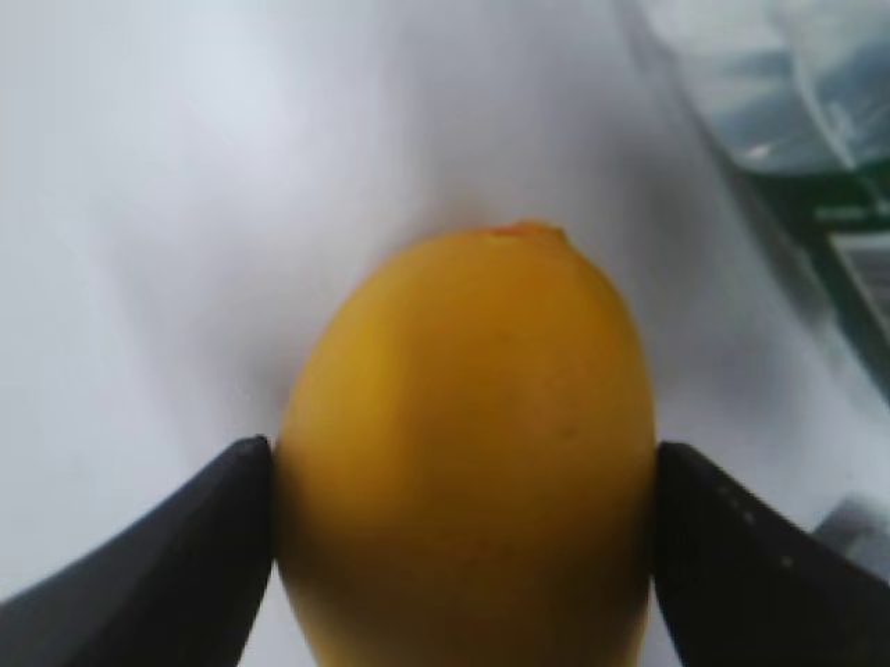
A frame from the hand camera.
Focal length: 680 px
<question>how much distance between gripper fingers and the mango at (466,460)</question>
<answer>I'd put it at 3.1 cm.</answer>
